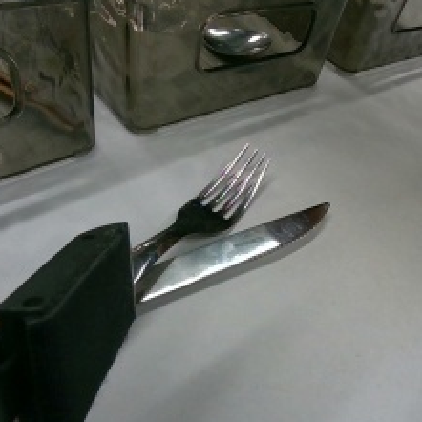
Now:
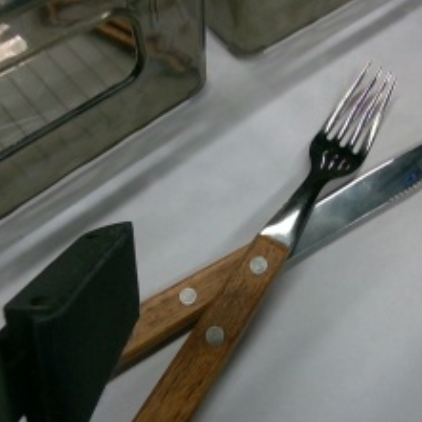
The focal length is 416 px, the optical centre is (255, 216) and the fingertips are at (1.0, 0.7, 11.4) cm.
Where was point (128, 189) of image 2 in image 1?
out of view
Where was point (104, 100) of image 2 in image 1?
out of view
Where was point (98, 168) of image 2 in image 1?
out of view
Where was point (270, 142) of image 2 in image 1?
[145, 202]
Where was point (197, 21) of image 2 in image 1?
[84, 84]
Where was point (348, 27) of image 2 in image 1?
[239, 122]
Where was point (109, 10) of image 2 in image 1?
out of view
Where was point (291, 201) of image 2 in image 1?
[143, 253]
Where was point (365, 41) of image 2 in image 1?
[252, 133]
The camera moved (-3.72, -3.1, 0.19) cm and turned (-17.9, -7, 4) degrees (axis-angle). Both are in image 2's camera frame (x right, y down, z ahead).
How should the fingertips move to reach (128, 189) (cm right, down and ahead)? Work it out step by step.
In image 1: out of view, so can't triangulate
Estimated depth ≈ 17.1 cm
Right of the camera = (x - centre x) × depth / focal length = (128 - 255) × 17.1 / 416 = -5.2 cm
Down from the camera = (y - centre y) × depth / focal length = (189 - 216) × 17.1 / 416 = -1.1 cm
Offset = (right, down, depth) - fingertips = (-5.2, -1.1, 17.1) - (1.0, 0.7, 11.4) = (-6.2, -1.8, 5.7) cm
Would the fingertips close on that exact spot? no
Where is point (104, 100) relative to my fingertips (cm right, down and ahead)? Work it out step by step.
In image 1: out of view, so can't triangulate
Estimated depth ≈ 15.2 cm
Right of the camera = (x - centre x) × depth / focal length = (104 - 255) × 15.2 / 416 = -5.5 cm
Down from the camera = (y - centre y) × depth / focal length = (100 - 216) × 15.2 / 416 = -4.2 cm
Offset = (right, down, depth) - fingertips = (-5.5, -4.2, 15.2) - (1.0, 0.7, 11.4) = (-6.5, -4.9, 3.8) cm
Would the fingertips close on that exact spot? no
